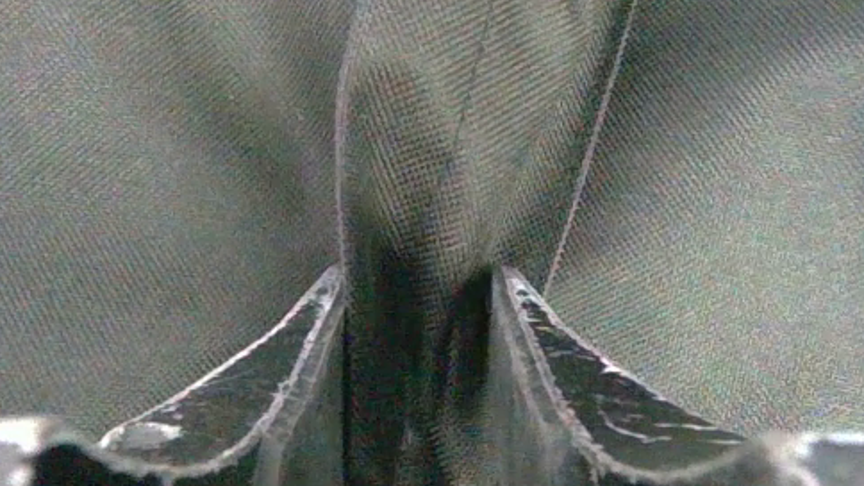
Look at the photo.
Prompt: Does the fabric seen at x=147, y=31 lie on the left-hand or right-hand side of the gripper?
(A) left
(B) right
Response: A

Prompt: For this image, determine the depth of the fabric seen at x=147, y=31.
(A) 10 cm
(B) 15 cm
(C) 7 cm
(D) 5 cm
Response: B

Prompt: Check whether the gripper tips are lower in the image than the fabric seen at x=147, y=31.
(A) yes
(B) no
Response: A

